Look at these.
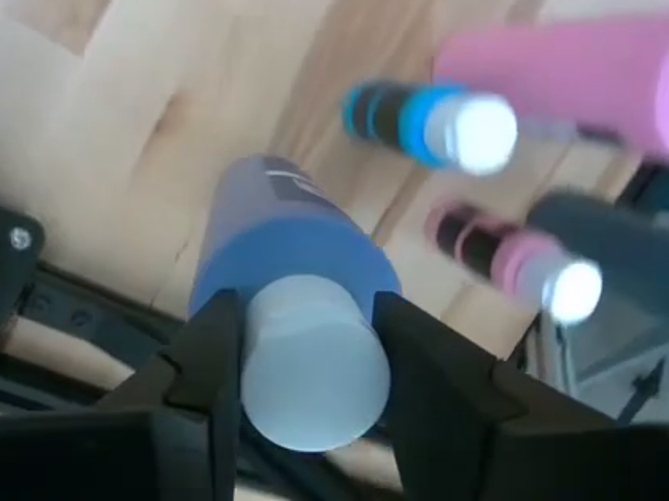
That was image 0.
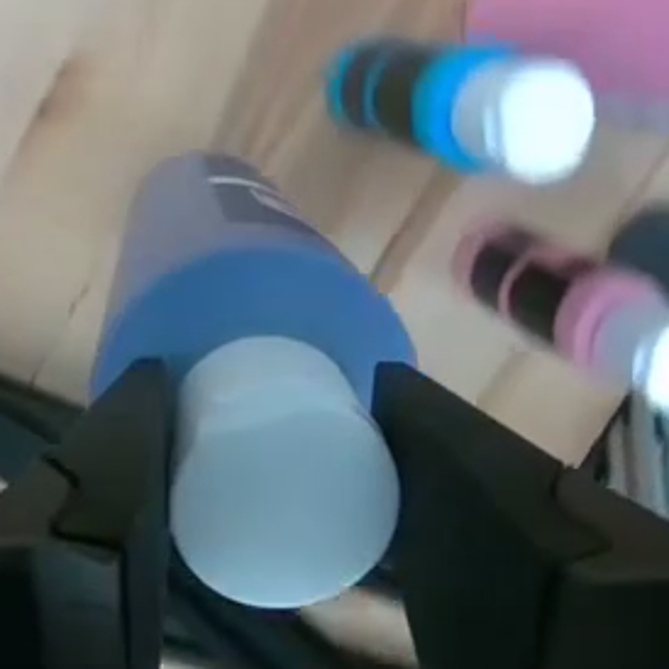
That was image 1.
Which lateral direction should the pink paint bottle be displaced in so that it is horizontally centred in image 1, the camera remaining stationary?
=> left
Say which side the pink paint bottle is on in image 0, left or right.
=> right
